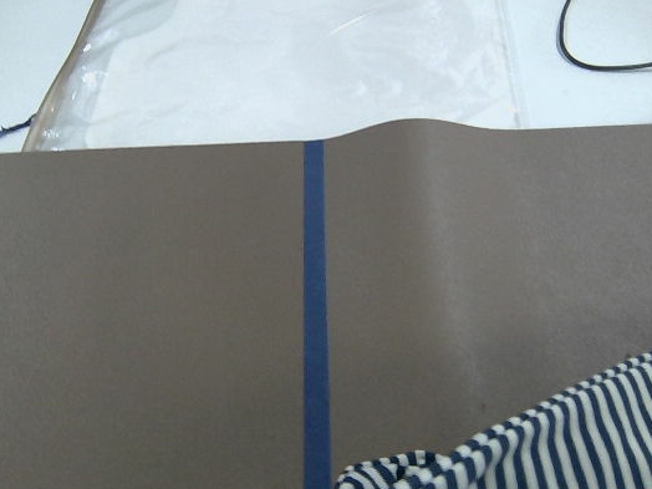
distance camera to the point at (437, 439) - 0.216 meters
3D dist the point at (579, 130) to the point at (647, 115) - 0.191 meters
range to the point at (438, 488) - 0.178 meters
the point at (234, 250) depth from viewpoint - 0.263 meters
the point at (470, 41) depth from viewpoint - 0.483 meters
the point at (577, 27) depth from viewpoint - 0.488 meters
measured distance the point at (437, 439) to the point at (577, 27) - 0.409 meters
